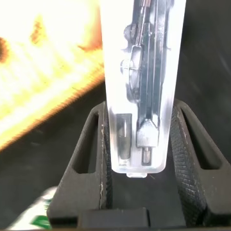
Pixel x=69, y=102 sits 25.4 centimetres from the camera.
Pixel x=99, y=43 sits 23.1 centimetres from the camera.
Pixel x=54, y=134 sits 25.7 centimetres from the camera.
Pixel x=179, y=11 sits 8.5 centimetres from the camera.
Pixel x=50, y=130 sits 25.7 centimetres from the camera.
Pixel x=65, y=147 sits 25.6 centimetres from the camera.
